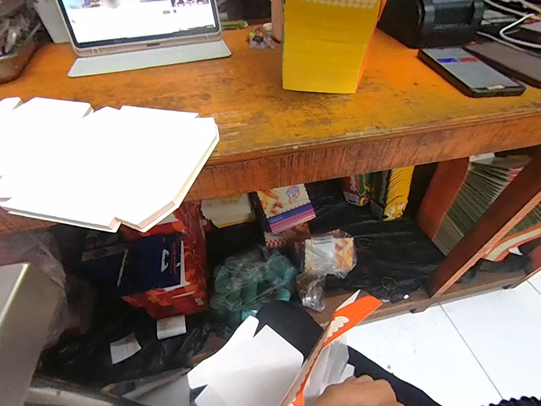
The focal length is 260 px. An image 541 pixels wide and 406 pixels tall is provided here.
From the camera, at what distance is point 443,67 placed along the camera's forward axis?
1.354ft

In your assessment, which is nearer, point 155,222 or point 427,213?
point 155,222

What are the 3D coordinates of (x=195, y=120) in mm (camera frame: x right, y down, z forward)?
(-92, -102, 321)

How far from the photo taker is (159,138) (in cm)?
30.6

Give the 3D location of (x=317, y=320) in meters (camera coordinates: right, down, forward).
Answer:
(0.150, 0.376, 0.837)

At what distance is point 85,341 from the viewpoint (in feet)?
2.683

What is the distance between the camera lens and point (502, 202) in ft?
1.870

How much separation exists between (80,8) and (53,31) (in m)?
0.161

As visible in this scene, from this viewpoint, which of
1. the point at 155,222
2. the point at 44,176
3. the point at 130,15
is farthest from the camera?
the point at 130,15

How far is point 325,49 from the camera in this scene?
33.5 cm

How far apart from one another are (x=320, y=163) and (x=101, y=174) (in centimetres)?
24.4

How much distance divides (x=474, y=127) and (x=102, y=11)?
0.661m

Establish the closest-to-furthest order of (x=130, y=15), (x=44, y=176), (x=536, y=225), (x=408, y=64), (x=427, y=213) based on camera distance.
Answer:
(x=44, y=176) → (x=408, y=64) → (x=130, y=15) → (x=536, y=225) → (x=427, y=213)

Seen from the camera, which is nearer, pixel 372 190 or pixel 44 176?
pixel 44 176

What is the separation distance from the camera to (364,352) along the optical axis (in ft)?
2.879

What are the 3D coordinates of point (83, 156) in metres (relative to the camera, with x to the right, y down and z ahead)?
(-0.206, -0.051, 0.286)

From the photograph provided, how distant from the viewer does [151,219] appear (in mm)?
220

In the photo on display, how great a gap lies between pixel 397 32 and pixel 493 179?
537mm

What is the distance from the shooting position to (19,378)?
0.159m

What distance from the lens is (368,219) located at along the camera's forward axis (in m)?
1.113

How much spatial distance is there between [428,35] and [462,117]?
25.3 cm

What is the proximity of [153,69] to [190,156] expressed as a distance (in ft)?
0.963
